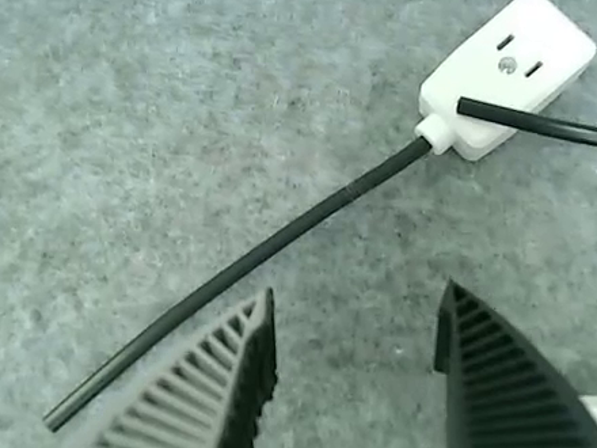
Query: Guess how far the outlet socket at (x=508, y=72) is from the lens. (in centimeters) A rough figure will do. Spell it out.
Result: eighteen centimetres
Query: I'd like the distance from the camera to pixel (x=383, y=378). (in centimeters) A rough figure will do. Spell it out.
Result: seventeen centimetres
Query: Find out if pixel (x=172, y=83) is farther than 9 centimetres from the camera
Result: yep
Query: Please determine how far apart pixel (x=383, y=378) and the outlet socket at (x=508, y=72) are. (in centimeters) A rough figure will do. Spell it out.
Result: ten centimetres
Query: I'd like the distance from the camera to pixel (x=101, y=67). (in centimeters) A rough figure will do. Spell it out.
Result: twenty centimetres
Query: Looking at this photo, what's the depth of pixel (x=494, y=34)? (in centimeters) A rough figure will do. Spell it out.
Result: eighteen centimetres
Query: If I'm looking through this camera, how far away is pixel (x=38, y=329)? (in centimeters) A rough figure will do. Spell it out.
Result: eighteen centimetres
